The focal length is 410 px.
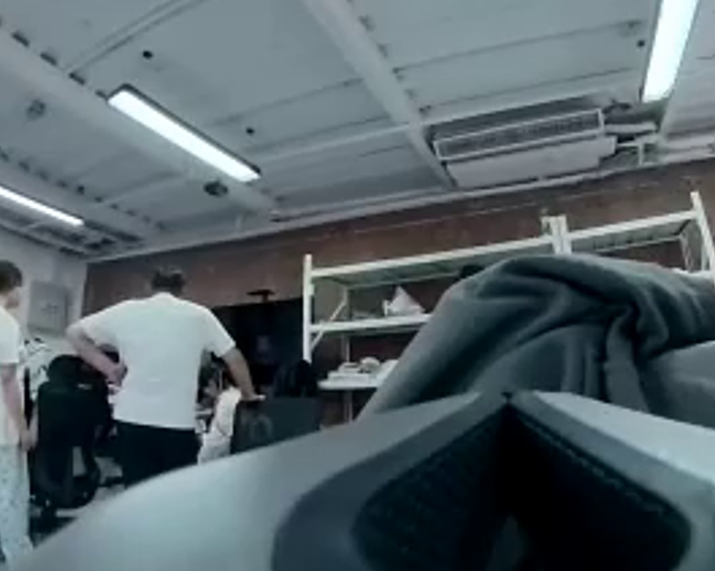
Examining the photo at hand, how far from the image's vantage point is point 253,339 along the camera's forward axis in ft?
13.181

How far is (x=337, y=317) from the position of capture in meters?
3.857

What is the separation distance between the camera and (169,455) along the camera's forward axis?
2.037 metres

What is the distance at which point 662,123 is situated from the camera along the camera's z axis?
239.9 cm

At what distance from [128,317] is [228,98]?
171.9 centimetres

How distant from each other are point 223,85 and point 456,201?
7.216ft

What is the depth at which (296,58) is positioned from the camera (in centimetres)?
242.7

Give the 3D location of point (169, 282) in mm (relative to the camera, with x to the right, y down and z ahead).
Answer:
(-993, 10, 2250)

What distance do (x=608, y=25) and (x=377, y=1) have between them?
1.403 m

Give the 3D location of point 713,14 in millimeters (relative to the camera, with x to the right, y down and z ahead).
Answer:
(2073, -1608, 1463)

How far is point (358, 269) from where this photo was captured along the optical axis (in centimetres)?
334.0

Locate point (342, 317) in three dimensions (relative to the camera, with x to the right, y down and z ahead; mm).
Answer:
(-137, 295, 3890)

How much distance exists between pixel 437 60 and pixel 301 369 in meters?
2.344

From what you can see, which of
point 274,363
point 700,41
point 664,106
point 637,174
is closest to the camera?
point 700,41

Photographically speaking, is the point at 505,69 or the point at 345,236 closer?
the point at 505,69

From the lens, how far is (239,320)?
4133mm

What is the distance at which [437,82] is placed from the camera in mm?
2553

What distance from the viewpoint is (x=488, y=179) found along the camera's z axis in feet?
10.942

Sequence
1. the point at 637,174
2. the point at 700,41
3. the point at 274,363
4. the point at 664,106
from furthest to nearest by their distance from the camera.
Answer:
the point at 274,363, the point at 637,174, the point at 664,106, the point at 700,41

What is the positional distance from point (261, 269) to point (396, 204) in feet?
5.525

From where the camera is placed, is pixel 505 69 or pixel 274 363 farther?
pixel 274 363

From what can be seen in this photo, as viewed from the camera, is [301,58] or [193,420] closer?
[193,420]

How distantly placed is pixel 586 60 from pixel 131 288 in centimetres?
601.0
